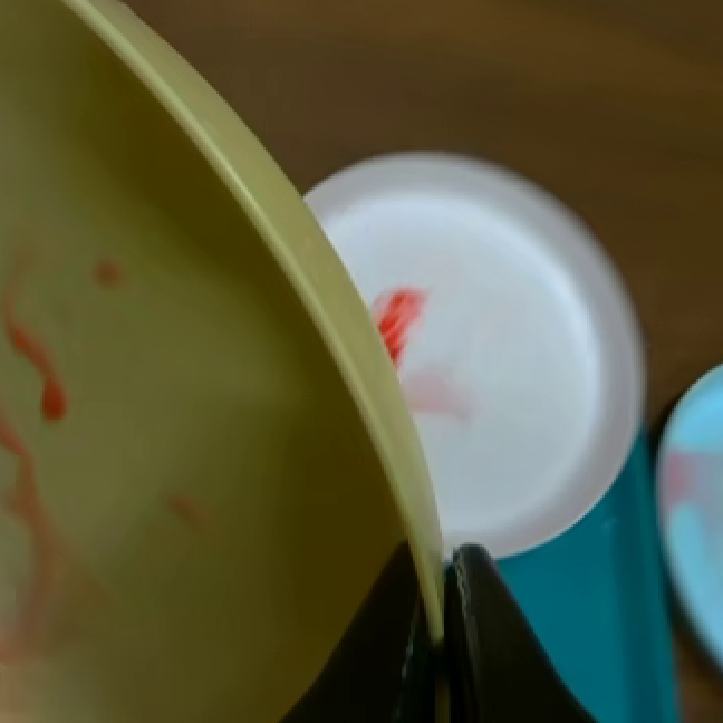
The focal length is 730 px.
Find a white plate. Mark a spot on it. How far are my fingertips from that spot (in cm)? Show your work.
Where the fingertips would meet: pixel (436, 584), depth ≈ 9.5 cm
White plate: pixel (485, 277), depth ≈ 37.3 cm
Forward = object depth - fingertip depth = 37.3 - 9.5 = 27.8 cm
Right of the fingertips ≈ 2.5 cm
Down from the fingertips ≈ -5.6 cm
Straight-line distance = √(forward² + right² + down²) = √(27.8² + 2.5² + (-5.6)²) = 28.5 cm
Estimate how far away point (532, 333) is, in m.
0.371
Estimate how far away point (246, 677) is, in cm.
11.9
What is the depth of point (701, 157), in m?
0.517
